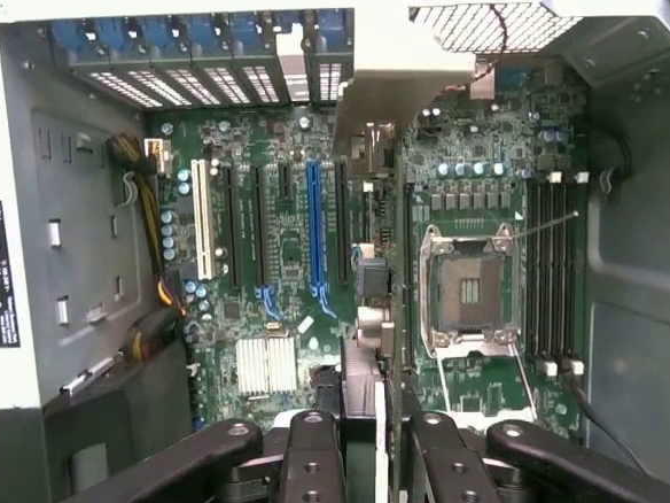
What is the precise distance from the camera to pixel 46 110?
0.708 ft

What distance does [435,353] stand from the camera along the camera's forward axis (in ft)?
1.144

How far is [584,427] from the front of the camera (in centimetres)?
35.6

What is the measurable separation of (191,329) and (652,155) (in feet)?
1.088

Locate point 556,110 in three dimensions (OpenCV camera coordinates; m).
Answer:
(0.166, -0.105, 0.335)

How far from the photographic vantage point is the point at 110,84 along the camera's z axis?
25.5 cm

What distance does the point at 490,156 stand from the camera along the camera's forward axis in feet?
1.106

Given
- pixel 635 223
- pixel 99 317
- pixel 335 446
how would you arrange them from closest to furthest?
pixel 335 446
pixel 99 317
pixel 635 223

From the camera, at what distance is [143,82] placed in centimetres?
25.4

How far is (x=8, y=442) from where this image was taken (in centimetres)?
20.0

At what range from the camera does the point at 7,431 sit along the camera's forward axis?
200 millimetres

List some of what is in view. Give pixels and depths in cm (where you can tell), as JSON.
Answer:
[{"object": "gpu", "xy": [369, 329]}, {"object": "CPU socket", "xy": [467, 287], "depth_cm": 34.5}, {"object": "motherboard", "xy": [271, 304], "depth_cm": 33.9}]

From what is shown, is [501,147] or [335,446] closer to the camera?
[335,446]

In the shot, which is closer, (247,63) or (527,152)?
(247,63)

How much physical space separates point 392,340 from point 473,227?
24.0 cm

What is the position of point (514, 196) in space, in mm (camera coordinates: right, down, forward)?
(136, -41, 340)

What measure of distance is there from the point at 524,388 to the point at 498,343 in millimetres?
45

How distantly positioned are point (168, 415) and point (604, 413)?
1.028ft
